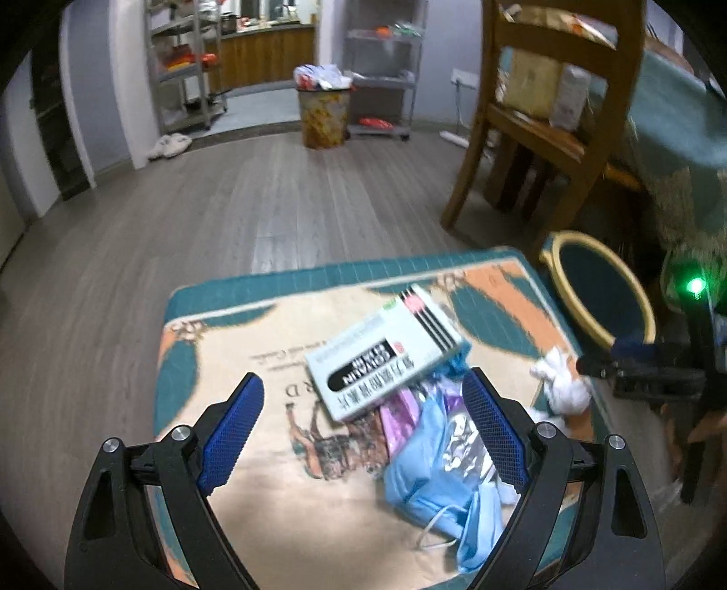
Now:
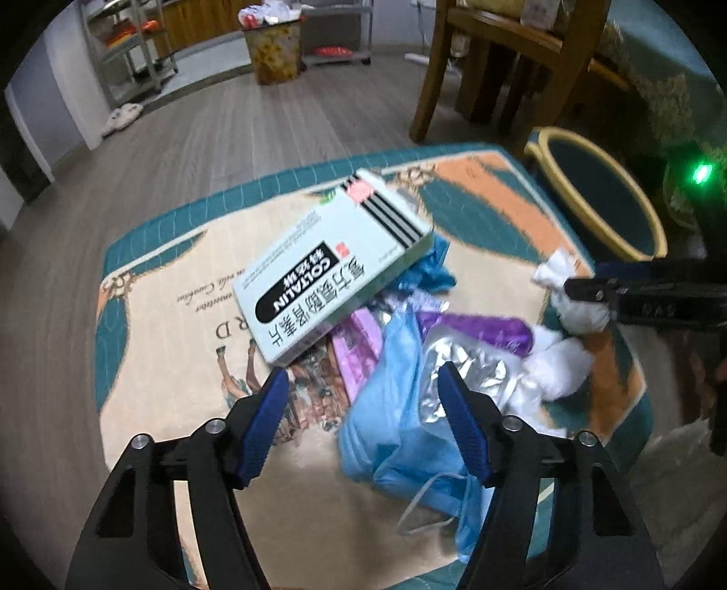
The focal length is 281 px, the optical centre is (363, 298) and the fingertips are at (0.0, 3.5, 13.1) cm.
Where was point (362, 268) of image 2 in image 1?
[412, 363]
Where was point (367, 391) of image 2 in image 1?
[410, 445]
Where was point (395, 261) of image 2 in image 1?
[435, 361]
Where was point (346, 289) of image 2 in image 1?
[400, 376]
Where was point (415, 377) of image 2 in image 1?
[442, 438]
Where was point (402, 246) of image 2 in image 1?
[442, 350]
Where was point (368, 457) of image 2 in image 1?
[406, 488]
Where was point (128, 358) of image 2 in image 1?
[197, 397]
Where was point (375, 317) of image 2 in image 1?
[414, 395]
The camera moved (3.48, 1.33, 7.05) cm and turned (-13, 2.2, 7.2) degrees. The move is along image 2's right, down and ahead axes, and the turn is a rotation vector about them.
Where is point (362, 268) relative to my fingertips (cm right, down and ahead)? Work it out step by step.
Same point in image 1: (412, 363)
Lens distortion: too large to triangulate
Depth ≈ 15.7 cm
Right of the camera = (x − centre x) × depth / focal length = (362 − 363) × 15.7 / 281 = -0.1 cm
Down from the camera = (y − centre y) × depth / focal length = (268 − 298) × 15.7 / 281 = -1.7 cm
Offset = (right, down, depth) − fingertips = (-0.1, -1.7, 15.7) − (0.0, 3.5, 13.1) = (-0.1, -5.2, 2.6) cm
Would closing now pinch that exact spot? no
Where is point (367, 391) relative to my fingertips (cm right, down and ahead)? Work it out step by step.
Same point in image 1: (410, 445)
Lens distortion: too large to triangulate
Depth ≈ 12.9 cm
Right of the camera ≈ 0.2 cm
Down from the camera ≈ 4.5 cm
Offset = (right, down, depth) − fingertips = (0.2, 4.5, 12.9) − (0.0, 3.5, 13.1) = (0.2, 1.0, -0.2) cm
Would closing now pinch that exact spot? yes
